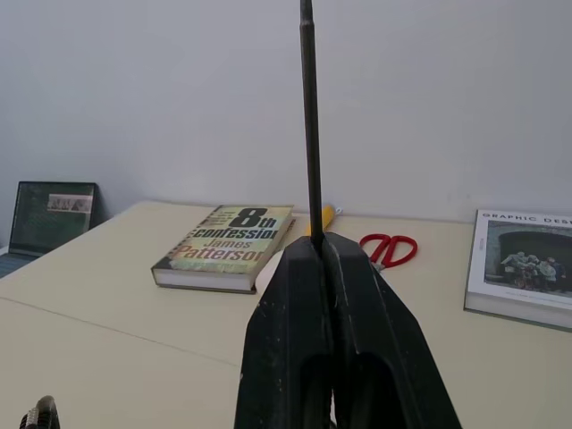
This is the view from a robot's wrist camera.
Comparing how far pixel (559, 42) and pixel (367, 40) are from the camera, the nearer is pixel (559, 42).
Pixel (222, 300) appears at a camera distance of 49.2 cm.
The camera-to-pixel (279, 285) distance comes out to 7.2 cm.
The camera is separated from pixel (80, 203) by 95.7 cm.
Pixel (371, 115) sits 58.5 cm from the camera.
